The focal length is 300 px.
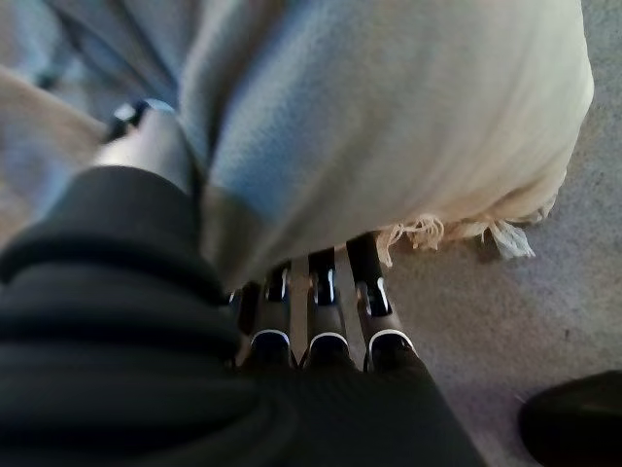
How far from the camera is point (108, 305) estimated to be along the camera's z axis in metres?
0.046

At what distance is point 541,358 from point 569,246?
110 mm

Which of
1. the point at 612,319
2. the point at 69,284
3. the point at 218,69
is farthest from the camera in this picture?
the point at 612,319

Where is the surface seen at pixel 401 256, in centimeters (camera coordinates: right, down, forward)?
(13.6, 5.1, 36.4)

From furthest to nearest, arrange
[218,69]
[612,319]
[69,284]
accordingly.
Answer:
[612,319]
[218,69]
[69,284]

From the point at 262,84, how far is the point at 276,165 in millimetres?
19

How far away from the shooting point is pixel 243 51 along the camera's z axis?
68mm

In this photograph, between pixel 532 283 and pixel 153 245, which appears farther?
pixel 532 283

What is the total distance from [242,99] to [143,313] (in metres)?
0.050

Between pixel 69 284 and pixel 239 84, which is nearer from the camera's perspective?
pixel 69 284

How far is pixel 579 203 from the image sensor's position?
11.40 inches

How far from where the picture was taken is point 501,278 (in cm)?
31.6

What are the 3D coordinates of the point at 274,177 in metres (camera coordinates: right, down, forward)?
(-0.004, -0.009, 0.077)

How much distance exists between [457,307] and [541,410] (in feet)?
0.357

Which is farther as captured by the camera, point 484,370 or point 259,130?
point 484,370

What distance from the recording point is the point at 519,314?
307 millimetres

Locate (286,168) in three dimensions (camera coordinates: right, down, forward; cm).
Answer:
(-0.1, -1.2, 7.6)

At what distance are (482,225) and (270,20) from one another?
31.4 cm

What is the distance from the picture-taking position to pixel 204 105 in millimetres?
74

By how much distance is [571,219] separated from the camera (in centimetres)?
29.2

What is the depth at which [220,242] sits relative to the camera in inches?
3.13

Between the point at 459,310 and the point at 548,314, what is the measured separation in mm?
75

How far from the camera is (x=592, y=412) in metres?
0.259
